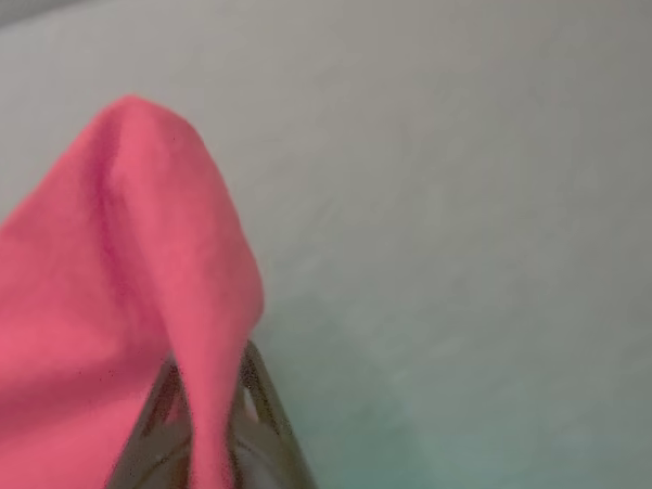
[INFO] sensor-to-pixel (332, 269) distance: 16.4 centimetres
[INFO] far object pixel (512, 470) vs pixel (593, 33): pixel (593, 33)
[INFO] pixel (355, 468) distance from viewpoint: 13.1 centimetres
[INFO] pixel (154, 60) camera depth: 22.7 centimetres
